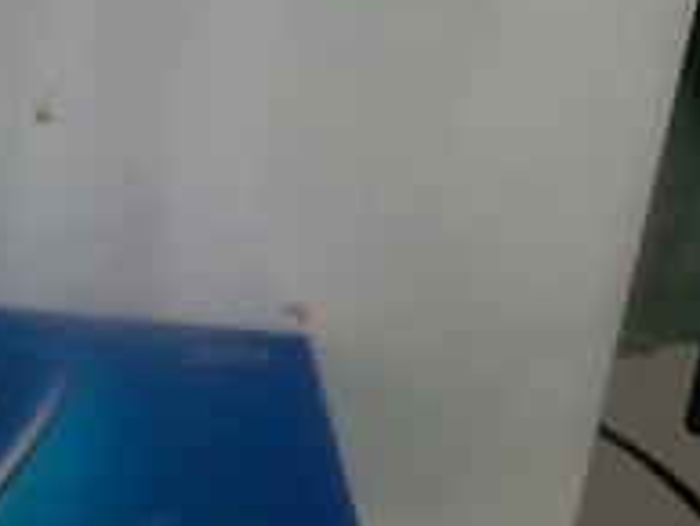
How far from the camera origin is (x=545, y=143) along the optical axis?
1.115ft

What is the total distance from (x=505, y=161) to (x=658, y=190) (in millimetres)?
145

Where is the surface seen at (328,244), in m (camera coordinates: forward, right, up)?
(0.337, -0.010, 0.008)

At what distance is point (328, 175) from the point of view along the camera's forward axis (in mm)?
328

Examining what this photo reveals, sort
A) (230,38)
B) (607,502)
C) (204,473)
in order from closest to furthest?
(204,473) → (230,38) → (607,502)

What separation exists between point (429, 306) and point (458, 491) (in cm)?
9.5

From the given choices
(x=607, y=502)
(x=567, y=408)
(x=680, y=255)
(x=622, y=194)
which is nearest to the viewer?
(x=622, y=194)

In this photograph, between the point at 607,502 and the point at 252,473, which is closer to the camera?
the point at 252,473

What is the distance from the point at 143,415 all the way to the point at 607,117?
0.222m

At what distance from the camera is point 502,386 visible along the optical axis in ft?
1.219

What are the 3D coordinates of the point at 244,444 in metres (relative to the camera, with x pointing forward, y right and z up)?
(0.250, -0.034, -0.058)

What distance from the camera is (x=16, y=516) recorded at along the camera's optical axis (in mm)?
195

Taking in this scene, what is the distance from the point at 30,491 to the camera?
0.207 metres

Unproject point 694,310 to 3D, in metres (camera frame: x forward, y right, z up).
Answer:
(0.473, 0.188, -0.026)

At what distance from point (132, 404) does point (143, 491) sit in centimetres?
5.1

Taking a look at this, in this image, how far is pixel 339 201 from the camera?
0.332 meters

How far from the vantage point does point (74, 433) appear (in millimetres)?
239

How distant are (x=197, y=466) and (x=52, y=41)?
17.4cm

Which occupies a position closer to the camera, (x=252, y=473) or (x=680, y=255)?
(x=252, y=473)

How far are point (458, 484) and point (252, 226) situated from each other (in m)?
0.159

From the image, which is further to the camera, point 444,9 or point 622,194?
point 622,194

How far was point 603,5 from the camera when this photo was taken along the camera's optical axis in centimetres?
32.7

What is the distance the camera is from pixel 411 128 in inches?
12.92
